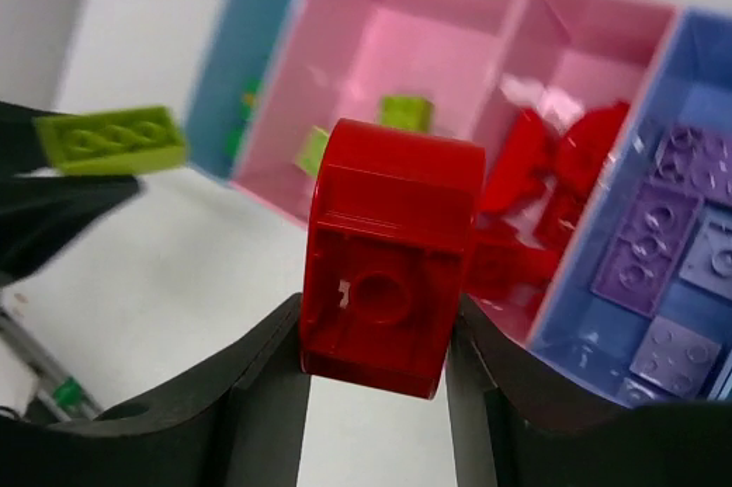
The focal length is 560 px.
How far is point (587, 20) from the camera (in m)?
0.28
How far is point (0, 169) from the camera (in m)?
0.29
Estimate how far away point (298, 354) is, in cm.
11.7
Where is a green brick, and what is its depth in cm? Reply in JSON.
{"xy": [129, 141], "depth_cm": 29.3}
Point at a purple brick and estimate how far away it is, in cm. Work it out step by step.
Pixel: (675, 358)
Opposite edges: (660, 387), (689, 330)
Apparent size = sqrt((689 - 660)^2 + (387 - 330)^2) = 64 px
True size ≈ 3.1 cm
Distance = focal length * true size / apparent size = 560 * 3.1 / 64 = 27.1 cm
